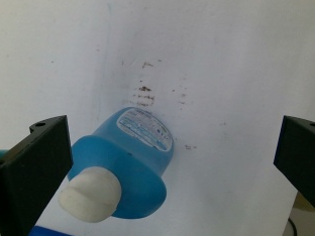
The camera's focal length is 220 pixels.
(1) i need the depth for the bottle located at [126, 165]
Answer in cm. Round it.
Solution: Its depth is about 15 cm.
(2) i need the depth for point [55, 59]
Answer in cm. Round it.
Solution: Its depth is about 31 cm.
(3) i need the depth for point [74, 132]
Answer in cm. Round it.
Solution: Its depth is about 33 cm.
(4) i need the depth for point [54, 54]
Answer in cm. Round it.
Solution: Its depth is about 31 cm.
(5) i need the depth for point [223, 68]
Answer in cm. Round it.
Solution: Its depth is about 29 cm.
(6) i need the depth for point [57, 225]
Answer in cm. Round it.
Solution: Its depth is about 36 cm.
